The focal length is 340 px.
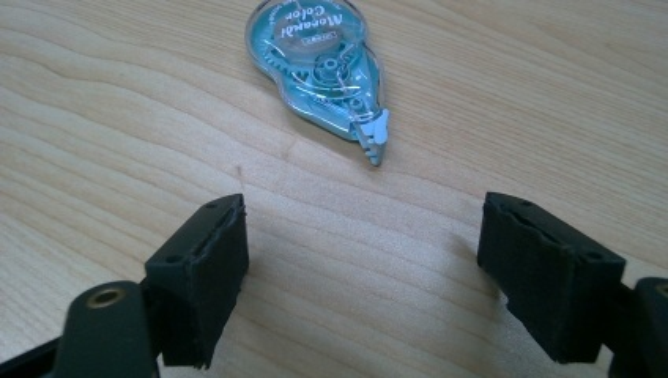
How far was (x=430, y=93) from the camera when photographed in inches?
5.58

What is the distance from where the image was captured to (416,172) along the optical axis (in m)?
0.123

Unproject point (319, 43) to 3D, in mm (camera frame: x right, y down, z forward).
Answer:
(-6, -58, 136)

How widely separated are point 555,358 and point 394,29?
147mm

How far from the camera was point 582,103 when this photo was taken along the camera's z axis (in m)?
0.140

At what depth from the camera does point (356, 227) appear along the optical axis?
112 millimetres

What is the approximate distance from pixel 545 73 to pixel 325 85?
99 mm

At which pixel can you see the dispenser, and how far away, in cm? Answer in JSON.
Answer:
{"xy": [320, 66], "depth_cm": 13.2}

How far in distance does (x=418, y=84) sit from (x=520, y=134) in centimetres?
4.5

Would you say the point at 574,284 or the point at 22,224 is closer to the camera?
the point at 574,284

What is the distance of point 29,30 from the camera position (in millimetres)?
161

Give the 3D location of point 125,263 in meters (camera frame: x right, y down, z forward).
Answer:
(-0.065, 0.023, 0.106)

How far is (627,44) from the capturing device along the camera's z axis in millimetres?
158

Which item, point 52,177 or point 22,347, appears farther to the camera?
point 52,177

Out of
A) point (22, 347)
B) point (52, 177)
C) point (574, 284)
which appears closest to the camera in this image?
point (574, 284)

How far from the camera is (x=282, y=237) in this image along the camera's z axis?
0.362 feet

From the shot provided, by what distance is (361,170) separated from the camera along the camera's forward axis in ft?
0.402

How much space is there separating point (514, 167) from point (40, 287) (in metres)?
0.160
